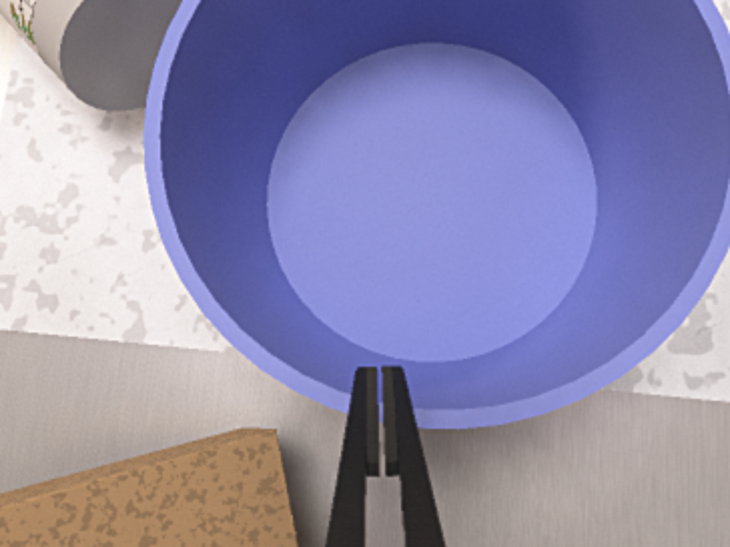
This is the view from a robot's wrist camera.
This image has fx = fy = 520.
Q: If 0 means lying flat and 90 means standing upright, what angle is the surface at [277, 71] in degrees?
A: 79°
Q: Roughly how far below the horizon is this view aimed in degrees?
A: 81°
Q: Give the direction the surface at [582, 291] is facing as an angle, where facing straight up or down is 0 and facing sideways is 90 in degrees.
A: 75°
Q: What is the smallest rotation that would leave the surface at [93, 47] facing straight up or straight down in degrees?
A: 90°
